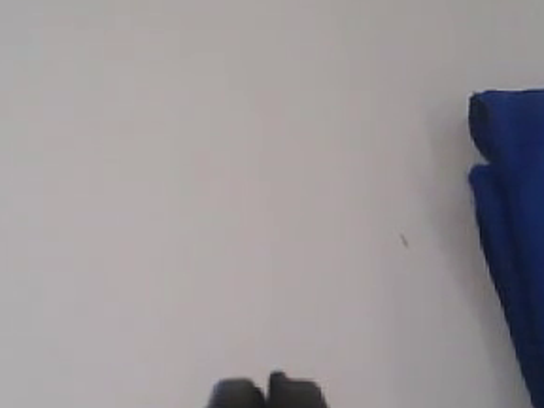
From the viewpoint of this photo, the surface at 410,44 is 0.47 meters away.
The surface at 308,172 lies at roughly 0.41 meters from the camera.
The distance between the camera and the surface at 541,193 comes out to 0.39 meters.
